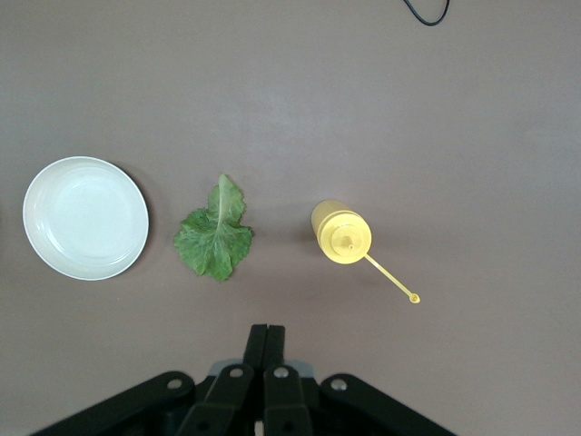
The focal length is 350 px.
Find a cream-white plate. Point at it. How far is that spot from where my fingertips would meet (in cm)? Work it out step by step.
Where the fingertips would meet: at (269, 347), depth ≈ 16.4 cm
Cream-white plate: at (86, 218), depth ≈ 56.9 cm
Forward = object depth - fingertip depth = 56.9 - 16.4 = 40.5 cm
Right of the fingertips ≈ -32.5 cm
Down from the fingertips ≈ -6.1 cm
Total distance = √(forward² + right² + down²) = √(40.5² + (-32.5)² + (-6.1)²) = 52.3 cm
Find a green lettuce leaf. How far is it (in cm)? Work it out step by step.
Location: (215, 239)
Edge pixels: (189, 268), (244, 201)
Apparent span = √((244 - 189)² + (268 - 201)²) = 87 px
Physical span ≈ 14.2 cm
Distance = focal length · physical span / apparent span = 350 · 14.2 / 87 = 57.1 cm
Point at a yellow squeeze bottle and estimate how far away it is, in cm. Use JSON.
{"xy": [341, 233], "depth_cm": 40.9}
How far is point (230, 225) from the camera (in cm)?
56.2
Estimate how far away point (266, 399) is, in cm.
10.3
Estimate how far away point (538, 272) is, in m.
0.592
